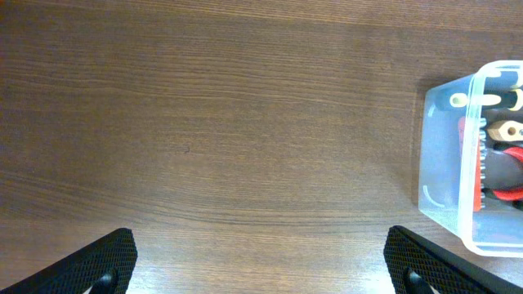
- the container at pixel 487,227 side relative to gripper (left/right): right
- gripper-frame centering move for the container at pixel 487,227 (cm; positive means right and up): 30.2, -17.9
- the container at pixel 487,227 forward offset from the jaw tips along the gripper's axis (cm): 19.9
